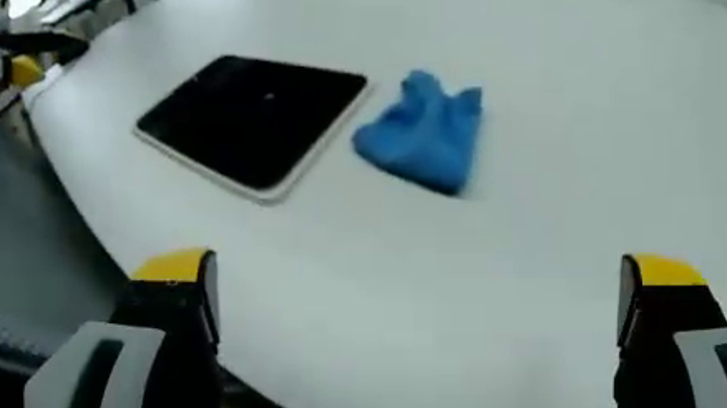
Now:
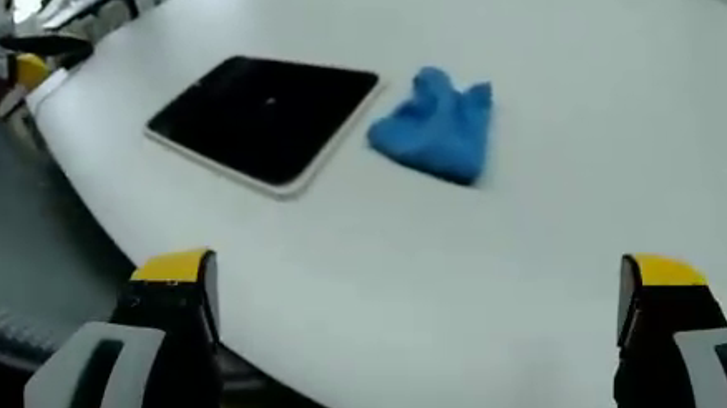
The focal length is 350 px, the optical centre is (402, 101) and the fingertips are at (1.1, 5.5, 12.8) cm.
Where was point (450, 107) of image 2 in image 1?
[438, 112]
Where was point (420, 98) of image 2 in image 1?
[408, 102]
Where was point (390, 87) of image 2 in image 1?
[379, 90]
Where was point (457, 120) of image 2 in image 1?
[444, 126]
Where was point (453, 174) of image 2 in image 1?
[439, 184]
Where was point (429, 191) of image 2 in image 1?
[414, 199]
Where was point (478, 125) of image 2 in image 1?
[466, 132]
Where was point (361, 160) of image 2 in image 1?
[346, 165]
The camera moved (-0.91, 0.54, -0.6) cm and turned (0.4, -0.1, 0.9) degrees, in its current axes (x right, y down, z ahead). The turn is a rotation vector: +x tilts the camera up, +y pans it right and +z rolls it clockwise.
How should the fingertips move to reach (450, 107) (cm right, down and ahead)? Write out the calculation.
In image 1: (438, 112)
Lens distortion: too large to triangulate
Estimated depth ≈ 27.0 cm
Right of the camera = (x - centre x) · depth / focal length = (450 - 402) · 27.0 / 350 = 3.7 cm
Down from the camera = (y - centre y) · depth / focal length = (107 - 101) · 27.0 / 350 = 0.5 cm
Offset = (right, down, depth) - fingertips = (3.7, 0.5, 27.0) - (1.1, 5.5, 12.8) = (2.6, -5.0, 14.2) cm
Between the fingers? no
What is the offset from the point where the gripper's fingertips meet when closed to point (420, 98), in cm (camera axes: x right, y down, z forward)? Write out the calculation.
In image 1: (408, 102)
Lens distortion: small
With the camera's turn undone = (408, 102) rotated by (-0.4, 0.1, -0.9) degrees = (409, 104)
Disparity in x = 409 - 420 = -11 px
Pixels from centre = 409 - 402 = 7 px
Depth = (focal length · move right - pixels from centre · move ahead) / disparity = (350 · (-0.91) - 7 · (-0.6)) / (-11) = (-318.5 - (-4.2)) / (-11) = -314.3 / (-11) = 28.6 cm
Right of the camera = (x - centre x) · depth / focal length = (420 - 402) · 28.6 / 350 = 1.5 cm
Down from the camera = (y - centre y) · depth / focal length = (98 - 101) · 28.6 / 350 = -0.2 cm
Offset = (right, down, depth) - fingertips = (1.5, -0.2, 28.6) - (1.1, 5.5, 12.8) = (0.4, -5.7, 15.8) cm
Between the fingers? no
